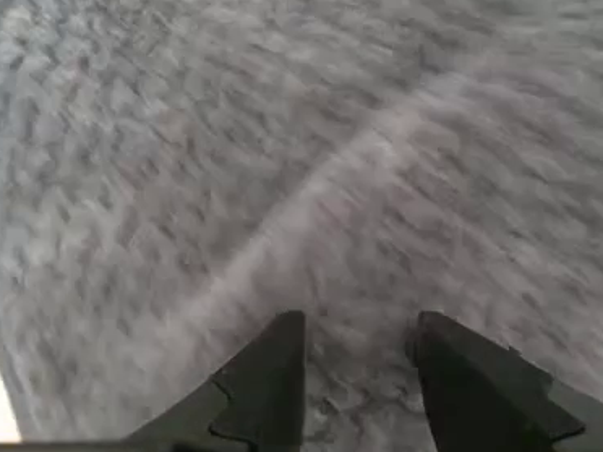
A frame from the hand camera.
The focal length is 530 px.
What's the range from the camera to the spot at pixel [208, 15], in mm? 121
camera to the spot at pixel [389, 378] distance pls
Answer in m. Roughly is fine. 0.11
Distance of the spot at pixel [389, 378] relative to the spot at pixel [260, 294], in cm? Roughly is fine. 3
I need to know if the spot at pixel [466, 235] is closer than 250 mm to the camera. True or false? True
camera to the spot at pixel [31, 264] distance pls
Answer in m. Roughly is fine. 0.12
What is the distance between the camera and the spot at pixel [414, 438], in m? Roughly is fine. 0.11
